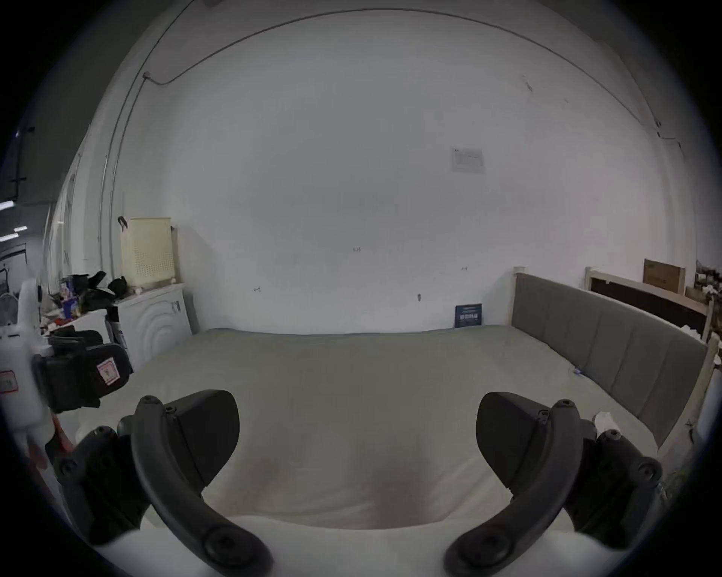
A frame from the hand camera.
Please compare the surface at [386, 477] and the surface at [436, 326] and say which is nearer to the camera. The surface at [386, 477]
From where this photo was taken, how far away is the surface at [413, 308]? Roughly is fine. About 119 centimetres
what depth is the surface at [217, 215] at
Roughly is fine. About 117 centimetres
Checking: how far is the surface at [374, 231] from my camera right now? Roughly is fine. About 113 centimetres
